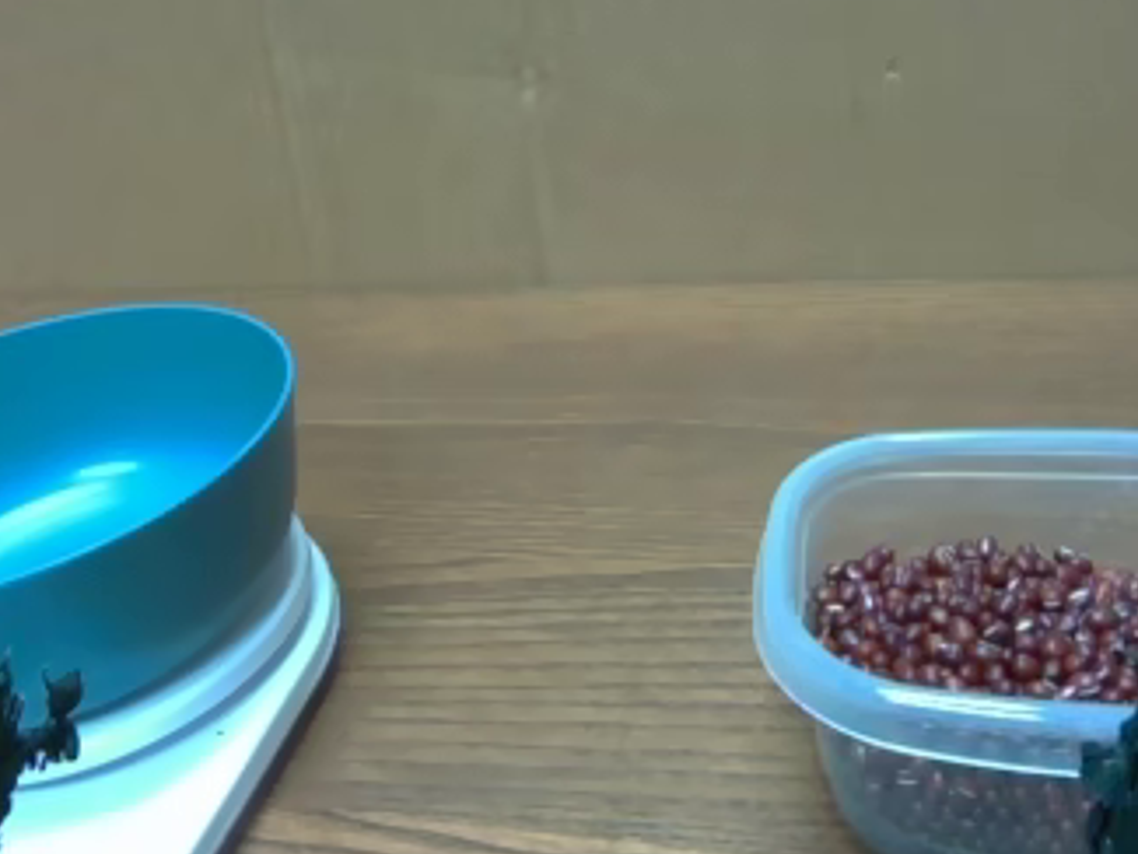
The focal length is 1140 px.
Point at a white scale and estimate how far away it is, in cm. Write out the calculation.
Position in the image: (120, 824)
Edge pixels: (108, 715), (252, 802)
Size in pixels = √((252 − 108)² + (802 − 715)²) = 168 px
Physical size ≈ 4.7 cm
Depth = focal length × physical size ÷ size in pixels = 1140 × 4.7 ÷ 168 = 31.9 cm
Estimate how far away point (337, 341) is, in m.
0.62
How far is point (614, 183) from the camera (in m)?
0.62
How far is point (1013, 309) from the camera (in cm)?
56.3
